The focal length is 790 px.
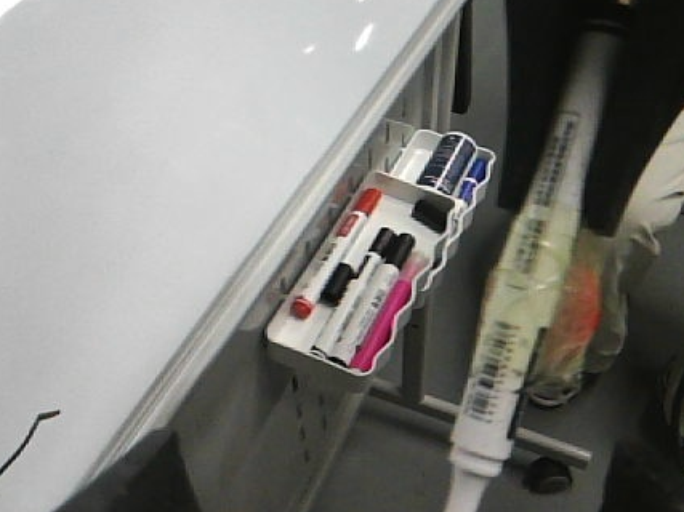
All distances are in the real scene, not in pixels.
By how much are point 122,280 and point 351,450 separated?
100.3 cm

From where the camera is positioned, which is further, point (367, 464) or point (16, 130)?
point (367, 464)

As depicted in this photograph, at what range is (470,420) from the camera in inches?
6.61

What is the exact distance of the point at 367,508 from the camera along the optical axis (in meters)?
1.24

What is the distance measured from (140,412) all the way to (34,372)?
5.2cm

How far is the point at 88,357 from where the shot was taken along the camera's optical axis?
1.144 ft

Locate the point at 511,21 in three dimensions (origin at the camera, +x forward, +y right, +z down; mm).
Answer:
(177, 38, -53)

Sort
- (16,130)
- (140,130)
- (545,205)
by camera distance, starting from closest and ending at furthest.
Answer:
(545,205) → (16,130) → (140,130)

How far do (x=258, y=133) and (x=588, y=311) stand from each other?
0.27m

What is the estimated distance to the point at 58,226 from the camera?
0.34m

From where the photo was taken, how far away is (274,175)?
0.44m

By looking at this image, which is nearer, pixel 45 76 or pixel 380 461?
pixel 45 76

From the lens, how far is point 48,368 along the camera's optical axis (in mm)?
335

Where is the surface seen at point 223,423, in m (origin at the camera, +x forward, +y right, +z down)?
(0.553, -0.081, 0.116)

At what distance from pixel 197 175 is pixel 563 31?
0.25m

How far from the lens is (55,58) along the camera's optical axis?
34.9 centimetres

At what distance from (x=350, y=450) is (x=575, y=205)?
46.40 inches

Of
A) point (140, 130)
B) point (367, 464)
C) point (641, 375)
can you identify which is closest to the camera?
point (140, 130)

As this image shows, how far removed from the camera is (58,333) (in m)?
0.34

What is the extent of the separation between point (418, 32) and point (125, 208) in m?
0.28

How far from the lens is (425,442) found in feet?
4.31

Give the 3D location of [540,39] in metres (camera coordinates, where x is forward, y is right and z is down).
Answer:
(0.177, 0.045, -0.049)

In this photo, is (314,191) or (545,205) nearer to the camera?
(545,205)
